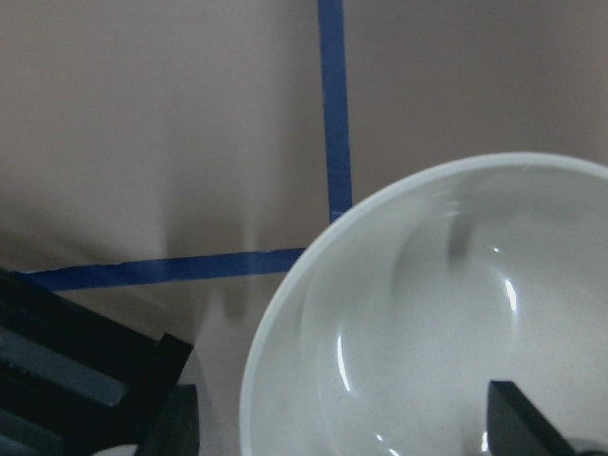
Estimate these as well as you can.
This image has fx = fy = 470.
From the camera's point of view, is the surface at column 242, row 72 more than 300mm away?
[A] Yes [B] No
[B]
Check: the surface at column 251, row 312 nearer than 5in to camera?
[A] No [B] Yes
[A]
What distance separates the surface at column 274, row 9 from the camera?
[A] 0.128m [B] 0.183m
[B]
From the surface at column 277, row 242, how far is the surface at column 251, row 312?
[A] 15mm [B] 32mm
[B]
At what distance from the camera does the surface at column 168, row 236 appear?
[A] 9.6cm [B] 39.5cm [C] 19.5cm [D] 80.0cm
[C]
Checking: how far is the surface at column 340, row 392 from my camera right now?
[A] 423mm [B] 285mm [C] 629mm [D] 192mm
[D]
